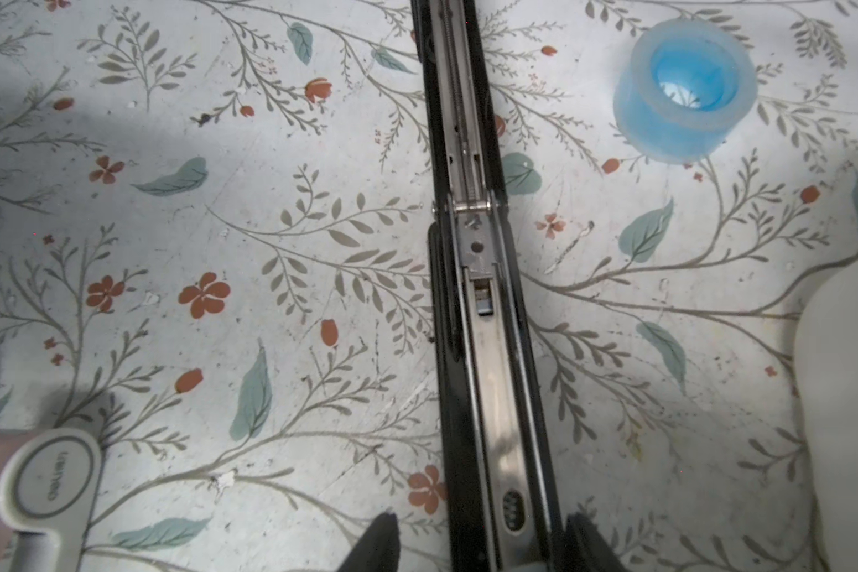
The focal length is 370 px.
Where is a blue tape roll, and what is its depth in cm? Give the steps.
Position in the image: (687, 57)
Endpoints: (634, 48), (729, 132)
Span in pixels = sqrt((729 - 634)^2 + (132 - 48)^2) = 127 px
True span: about 4.8 cm
Distance from the camera = focal length * true span / span in pixels = 370 * 4.8 / 127 = 14.0 cm
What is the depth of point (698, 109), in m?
0.145
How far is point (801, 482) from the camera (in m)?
0.127
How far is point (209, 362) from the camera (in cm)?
13.1
